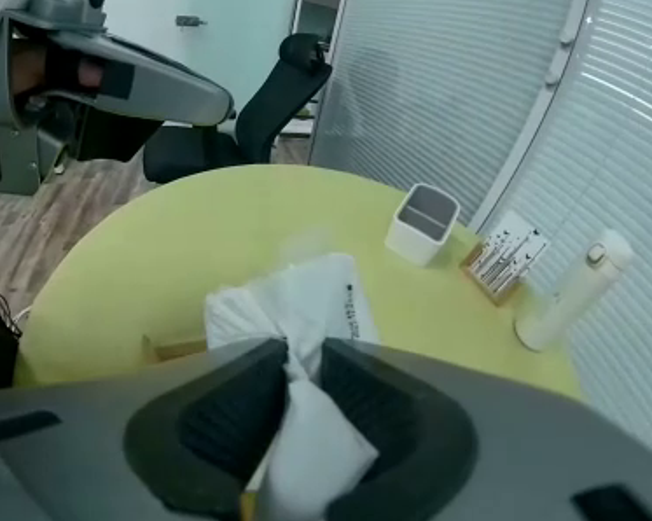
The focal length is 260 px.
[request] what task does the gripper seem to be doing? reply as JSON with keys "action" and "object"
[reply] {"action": "gripping or pulling", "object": "soft white tissue-like item"}
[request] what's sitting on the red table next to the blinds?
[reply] The table is actually yellow-green, and near the blinds it has a white container, a small stand with cards and a white bottle.
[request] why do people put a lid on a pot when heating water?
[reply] The lid traps heat and steam, so the water boils faster.
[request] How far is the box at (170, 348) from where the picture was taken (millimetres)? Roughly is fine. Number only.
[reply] 196
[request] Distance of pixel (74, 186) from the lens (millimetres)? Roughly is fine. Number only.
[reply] 1279
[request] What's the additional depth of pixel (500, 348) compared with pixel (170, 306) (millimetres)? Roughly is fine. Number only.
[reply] 72
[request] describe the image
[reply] A gripper holds a white, tissue-like item over a round yellow-green table with a white bottle, a small white container and a card stand, with an office chair and blinds behind.
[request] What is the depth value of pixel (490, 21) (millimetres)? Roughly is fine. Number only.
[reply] 442
